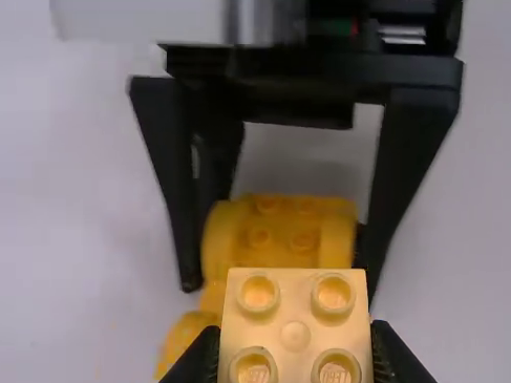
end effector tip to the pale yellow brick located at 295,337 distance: 0.4 centimeters.
